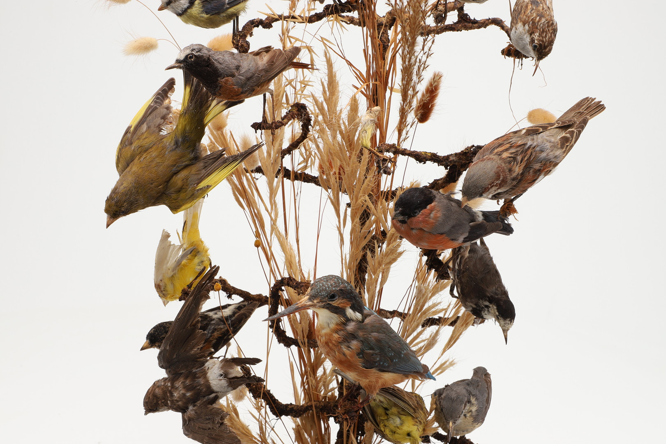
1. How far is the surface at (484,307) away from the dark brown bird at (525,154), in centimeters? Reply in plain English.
Going straight from the surface at (484,307) to the dark brown bird at (525,154) covers 13.8 cm.
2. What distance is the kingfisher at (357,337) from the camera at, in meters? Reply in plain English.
From the lens, the kingfisher at (357,337) is about 0.641 m away.
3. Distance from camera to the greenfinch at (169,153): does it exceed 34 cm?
yes
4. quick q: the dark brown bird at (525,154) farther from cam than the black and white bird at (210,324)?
no
